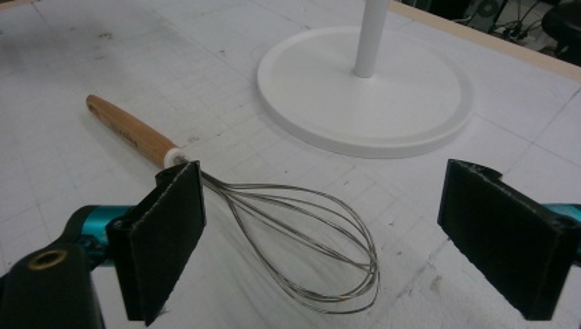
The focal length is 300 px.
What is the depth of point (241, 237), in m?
0.185
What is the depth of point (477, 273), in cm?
17.0
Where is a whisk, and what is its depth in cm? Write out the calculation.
Pixel: (248, 198)
Edge pixels: (259, 259), (340, 200)
Apparent size = √((340 - 259)² + (259 - 200)²) = 100 px
True size ≈ 6.6 cm
Depth = focal length · true size / apparent size = 300 · 6.6 / 100 = 19.8 cm
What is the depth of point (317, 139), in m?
0.234
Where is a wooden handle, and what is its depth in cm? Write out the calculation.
Pixel: (137, 133)
Edge pixels: (121, 136), (135, 118)
Apparent size = √((135 - 121)² + (136 - 118)²) = 23 px
True size ≈ 1.7 cm
Depth = focal length · true size / apparent size = 300 · 1.7 / 23 = 22.2 cm
